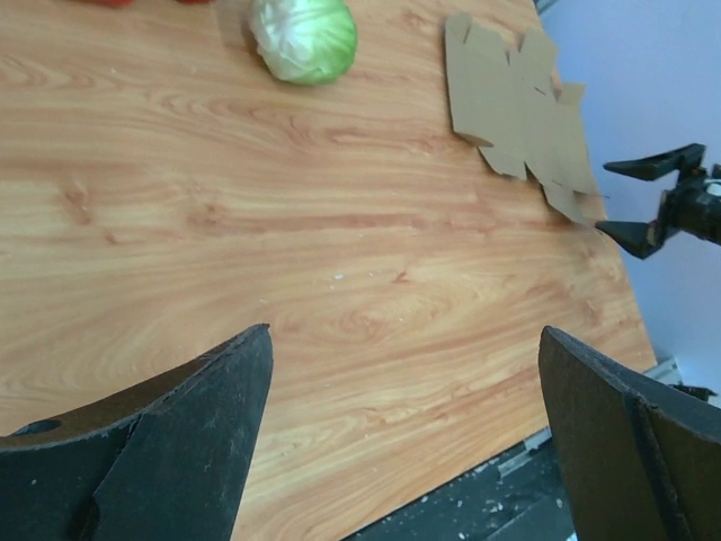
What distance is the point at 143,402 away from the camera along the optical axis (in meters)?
0.089

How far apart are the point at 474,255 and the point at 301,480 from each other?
32.4cm

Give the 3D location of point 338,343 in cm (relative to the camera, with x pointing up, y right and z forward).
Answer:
(-6.5, -1.8, 43.6)

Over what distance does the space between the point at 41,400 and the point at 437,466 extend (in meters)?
0.321

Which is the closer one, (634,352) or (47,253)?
(47,253)

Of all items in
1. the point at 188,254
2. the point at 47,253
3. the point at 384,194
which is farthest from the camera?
the point at 384,194

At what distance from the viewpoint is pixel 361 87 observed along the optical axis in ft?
1.805

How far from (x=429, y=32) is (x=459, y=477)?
566mm

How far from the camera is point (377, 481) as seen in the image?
1.365ft

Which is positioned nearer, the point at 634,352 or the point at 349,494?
the point at 349,494

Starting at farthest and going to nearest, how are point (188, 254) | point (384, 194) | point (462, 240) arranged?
point (462, 240)
point (384, 194)
point (188, 254)

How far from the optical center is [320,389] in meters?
0.412

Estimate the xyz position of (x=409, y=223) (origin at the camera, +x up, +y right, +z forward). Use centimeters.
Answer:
(5.1, 5.5, 53.1)

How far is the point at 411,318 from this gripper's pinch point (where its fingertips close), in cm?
34.7

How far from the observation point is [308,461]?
1.272 feet

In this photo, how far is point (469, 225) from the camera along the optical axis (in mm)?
587

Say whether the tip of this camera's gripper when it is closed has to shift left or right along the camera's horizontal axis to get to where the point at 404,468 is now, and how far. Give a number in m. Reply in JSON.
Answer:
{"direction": "right", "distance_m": 0.027}

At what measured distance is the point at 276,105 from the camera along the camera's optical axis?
0.476 metres

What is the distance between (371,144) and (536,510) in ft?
1.422

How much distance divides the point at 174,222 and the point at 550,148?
1.990 feet

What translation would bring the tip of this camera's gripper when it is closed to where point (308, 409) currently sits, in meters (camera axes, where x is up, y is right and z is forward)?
(-0.094, -0.055, 0.252)

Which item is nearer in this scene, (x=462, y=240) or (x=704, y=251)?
(x=462, y=240)

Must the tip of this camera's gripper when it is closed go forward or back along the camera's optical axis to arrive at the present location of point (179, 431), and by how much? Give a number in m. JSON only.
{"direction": "back", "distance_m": 0.057}

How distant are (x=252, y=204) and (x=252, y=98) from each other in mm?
107

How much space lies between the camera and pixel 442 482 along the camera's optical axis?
0.452 metres

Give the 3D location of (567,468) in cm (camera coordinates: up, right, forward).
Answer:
(-5.0, 5.2, 11.6)

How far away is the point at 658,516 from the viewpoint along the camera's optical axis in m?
0.073
